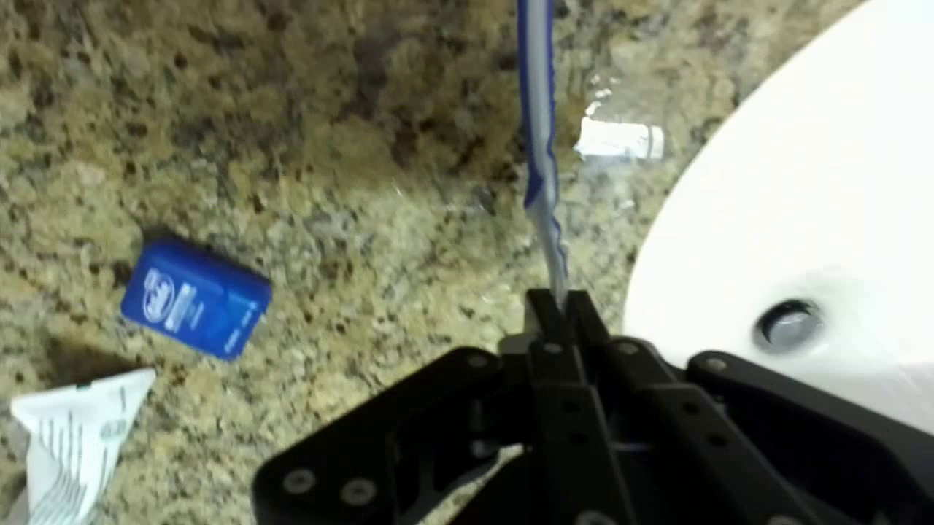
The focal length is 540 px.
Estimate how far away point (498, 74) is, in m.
0.194
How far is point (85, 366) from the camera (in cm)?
25.3
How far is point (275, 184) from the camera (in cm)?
21.2
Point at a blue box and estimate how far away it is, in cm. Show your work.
Position in the image: (195, 297)
Edges: (176, 340), (215, 254)
Apparent span = √((215 − 176)² + (340 − 254)²) = 94 px
True span ≈ 3.9 cm
Depth = focal length × true span ÷ apparent span = 540 × 3.9 ÷ 94 = 22.4 cm
